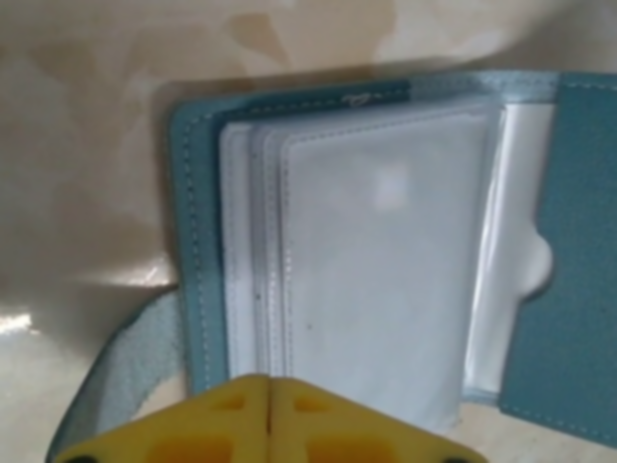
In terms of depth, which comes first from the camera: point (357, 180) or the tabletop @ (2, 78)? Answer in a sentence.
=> I'd say the tabletop @ (2, 78).
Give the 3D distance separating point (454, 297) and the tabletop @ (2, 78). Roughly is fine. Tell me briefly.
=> About 5 inches, straight-line.
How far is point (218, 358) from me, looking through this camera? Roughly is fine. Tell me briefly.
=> 5 inches or so.
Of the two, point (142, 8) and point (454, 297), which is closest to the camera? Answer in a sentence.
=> Point (142, 8) is closer to the camera.
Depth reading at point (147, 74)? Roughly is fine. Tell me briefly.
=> 4 inches from the camera.
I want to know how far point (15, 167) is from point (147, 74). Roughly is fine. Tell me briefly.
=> approx 1 inch
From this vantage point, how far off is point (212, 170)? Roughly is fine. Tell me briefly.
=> 4 inches from the camera.
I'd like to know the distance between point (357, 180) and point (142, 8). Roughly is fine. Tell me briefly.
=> Roughly 2 inches in a straight line.
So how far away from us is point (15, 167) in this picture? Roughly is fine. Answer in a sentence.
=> The camera is 4 inches from point (15, 167).
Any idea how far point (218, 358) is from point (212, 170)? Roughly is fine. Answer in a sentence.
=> The distance is about 2 inches.
